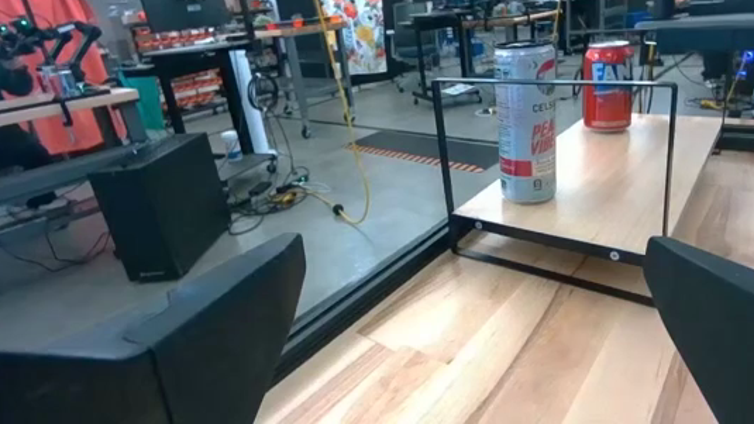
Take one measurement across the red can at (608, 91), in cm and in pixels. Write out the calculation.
Real span ≈ 12.5 cm
Edges: (608, 41), (608, 130)
Apparent span = 130 - 41 = 89 px
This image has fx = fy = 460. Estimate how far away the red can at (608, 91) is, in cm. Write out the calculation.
Distance = focal length × real span / apparent span = 460 × 12.5 / 89 = 64.6 cm
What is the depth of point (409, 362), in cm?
34.3
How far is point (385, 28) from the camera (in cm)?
524.0
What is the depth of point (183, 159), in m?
2.282
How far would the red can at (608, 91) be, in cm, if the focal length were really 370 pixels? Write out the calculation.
Distance = focal length × real span / apparent span = 370 × 12.5 / 89 = 52.0 cm
